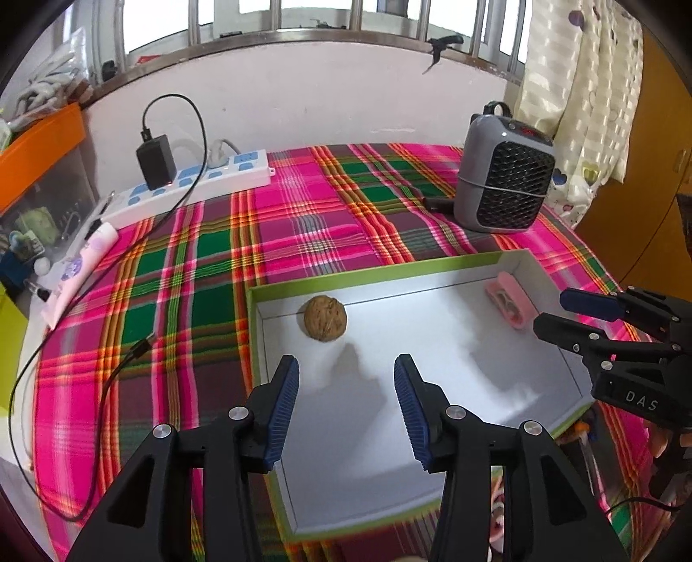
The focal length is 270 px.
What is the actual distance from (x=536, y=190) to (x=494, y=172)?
0.221 ft

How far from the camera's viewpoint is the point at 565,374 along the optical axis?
0.531 feet

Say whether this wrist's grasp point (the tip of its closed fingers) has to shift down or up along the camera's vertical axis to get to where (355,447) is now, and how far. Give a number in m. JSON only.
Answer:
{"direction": "down", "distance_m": 0.053}

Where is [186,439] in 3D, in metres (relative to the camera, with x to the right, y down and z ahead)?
(-0.051, 0.047, 0.065)

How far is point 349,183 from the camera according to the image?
319 mm

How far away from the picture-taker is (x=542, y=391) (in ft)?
0.509

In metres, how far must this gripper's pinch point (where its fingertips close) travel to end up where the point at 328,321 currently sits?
0.039

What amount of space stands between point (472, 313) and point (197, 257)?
0.250m

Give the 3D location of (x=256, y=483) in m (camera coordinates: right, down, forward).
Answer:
(-0.051, 0.108, 0.117)

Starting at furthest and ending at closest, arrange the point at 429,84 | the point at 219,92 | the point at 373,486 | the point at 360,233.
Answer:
the point at 429,84, the point at 219,92, the point at 360,233, the point at 373,486

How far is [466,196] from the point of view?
0.235 metres

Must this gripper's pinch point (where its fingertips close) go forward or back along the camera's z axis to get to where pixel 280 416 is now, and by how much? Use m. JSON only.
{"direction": "back", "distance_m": 0.048}

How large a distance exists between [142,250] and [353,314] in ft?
0.799

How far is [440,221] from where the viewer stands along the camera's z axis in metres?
0.272

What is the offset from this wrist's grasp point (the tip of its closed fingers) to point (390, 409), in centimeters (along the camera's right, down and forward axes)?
(2.7, 3.6, 2.0)

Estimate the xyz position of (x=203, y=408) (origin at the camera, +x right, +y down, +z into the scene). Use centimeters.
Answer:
(-9.1, 7.4, 14.2)

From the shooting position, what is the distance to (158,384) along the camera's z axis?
0.484 ft

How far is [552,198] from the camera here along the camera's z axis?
553mm

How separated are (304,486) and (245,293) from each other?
0.478 ft

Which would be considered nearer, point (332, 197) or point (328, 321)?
point (328, 321)

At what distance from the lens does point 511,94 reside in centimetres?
41.0

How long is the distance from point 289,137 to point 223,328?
15.44 inches

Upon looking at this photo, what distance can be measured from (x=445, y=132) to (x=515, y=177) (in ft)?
1.244

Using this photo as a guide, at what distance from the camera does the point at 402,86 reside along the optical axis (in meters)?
0.391

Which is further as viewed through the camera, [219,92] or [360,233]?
[219,92]

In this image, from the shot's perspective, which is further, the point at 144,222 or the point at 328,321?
the point at 144,222

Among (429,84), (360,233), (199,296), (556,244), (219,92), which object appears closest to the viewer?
(199,296)
